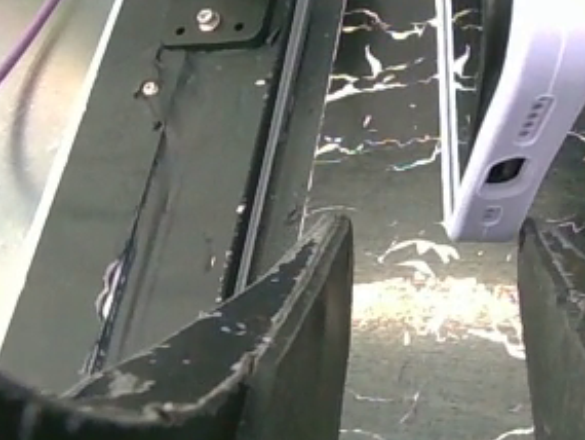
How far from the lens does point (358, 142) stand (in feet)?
1.423

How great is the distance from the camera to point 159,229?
457 mm

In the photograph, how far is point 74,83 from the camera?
53.1cm

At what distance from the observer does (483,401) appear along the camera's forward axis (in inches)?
13.92

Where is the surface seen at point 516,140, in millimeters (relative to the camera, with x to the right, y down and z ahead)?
(29, -10, 100)

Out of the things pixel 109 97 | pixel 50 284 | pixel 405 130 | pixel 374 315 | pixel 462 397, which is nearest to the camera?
pixel 462 397

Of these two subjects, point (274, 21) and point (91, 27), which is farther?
point (91, 27)

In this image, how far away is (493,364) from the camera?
1.175 feet

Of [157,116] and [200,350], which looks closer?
[200,350]

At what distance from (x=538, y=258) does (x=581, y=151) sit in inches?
11.19

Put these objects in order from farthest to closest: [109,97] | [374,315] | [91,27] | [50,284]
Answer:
[91,27], [109,97], [50,284], [374,315]

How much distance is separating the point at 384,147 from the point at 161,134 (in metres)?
0.136

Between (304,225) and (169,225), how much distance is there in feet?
0.254

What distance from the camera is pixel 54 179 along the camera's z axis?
1.639 feet

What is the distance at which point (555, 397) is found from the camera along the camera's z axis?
0.102 metres

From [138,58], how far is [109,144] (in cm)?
6.1

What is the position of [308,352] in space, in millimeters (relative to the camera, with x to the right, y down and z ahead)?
(2, 16, 103)

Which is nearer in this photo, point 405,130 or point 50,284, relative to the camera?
point 405,130

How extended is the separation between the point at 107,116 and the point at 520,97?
0.437 m

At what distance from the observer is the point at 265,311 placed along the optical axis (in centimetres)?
10.3

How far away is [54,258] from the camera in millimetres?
473

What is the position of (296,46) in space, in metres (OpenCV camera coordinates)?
(0.002, -0.103, 0.478)

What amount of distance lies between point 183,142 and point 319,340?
0.374 metres
